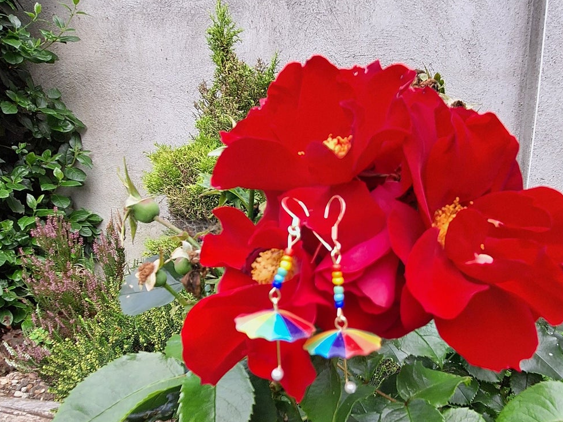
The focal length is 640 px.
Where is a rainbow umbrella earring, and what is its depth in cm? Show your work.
Location: (340, 329)
Edges: (333, 195), (347, 391)
Size in pixels = sqrt((347 - 333)^2 + (391 - 195)^2) = 196 px
Physical size: about 5.3 cm
Distance from the camera = focal length * physical size / size in pixels = 640 * 5.3 / 196 = 17.3 cm
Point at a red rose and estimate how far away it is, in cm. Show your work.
Location: (485, 241)
Edges: (452, 109), (516, 367)
Size in pixels = sqrt((516 - 452)^2 + (367 - 109)^2) = 266 px
Physical size: about 8.3 cm
Distance from the camera = focal length * physical size / size in pixels = 640 * 8.3 / 266 = 20.0 cm
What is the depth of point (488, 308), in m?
0.203
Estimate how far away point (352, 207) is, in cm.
19.6
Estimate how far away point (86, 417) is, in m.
0.231
